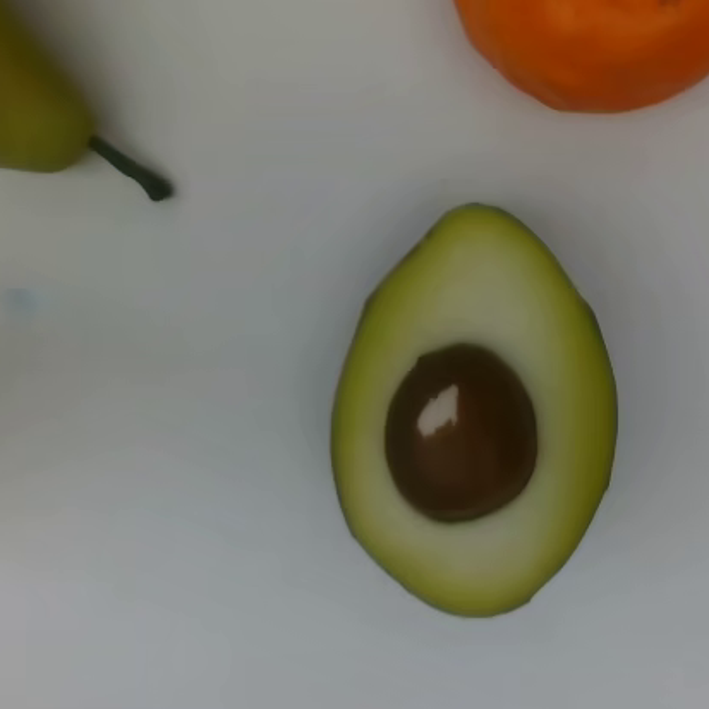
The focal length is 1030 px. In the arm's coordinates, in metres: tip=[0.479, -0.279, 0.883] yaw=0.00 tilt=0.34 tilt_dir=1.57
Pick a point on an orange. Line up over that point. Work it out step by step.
Orange: at (613, 19)
Spot straight below the gripper: (375, 479)
Error right in the image ~ 0.050 m
Error up in the image ~ 0.100 m
Image right, in the arm's axes = (cos(yaw), sin(yaw)) = (cos(0.00), sin(0.00)) = (1.000, 0.000)
Image up, in the arm's axes = (-sin(yaw), cos(yaw)) = (0.000, 1.000)
Move = error right * image right + error up * image up = 0.050 * (1.000, 0.000) + 0.100 * (0.000, 1.000) = (0.050, 0.100) m
Goal = tip + move = (0.479, -0.279) + (0.050, 0.100) = (0.529, -0.179) m
Length of the move = sqrt(0.050**2 + 0.100**2) = 0.112 m
Lined up to begin with (within 0.02 m)? 0.112 >= 0.02, so no
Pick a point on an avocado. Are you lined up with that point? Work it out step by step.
Avocado: at (474, 409)
Spot straight below the gripper: (375, 479)
Error right in the image ~ 0.022 m
Error up in the image ~ 0.017 m
Image right, in the arm's axes = (cos(yaw), sin(yaw)) = (cos(0.00), sin(0.00)) = (1.000, 0.000)
Image up, in the arm's axes = (-sin(yaw), cos(yaw)) = (0.000, 1.000)
Move = error right * image right + error up * image up = 0.022 * (1.000, 0.000) + 0.017 * (0.000, 1.000) = (0.022, 0.017) m
Goal = tip + move = (0.479, -0.279) + (0.022, 0.017) = (0.501, -0.262) m
Length of the move = sqrt(0.022**2 + 0.017**2) = 0.028 m
Lined up (within 0.02 m)? 0.028 >= 0.02, so no
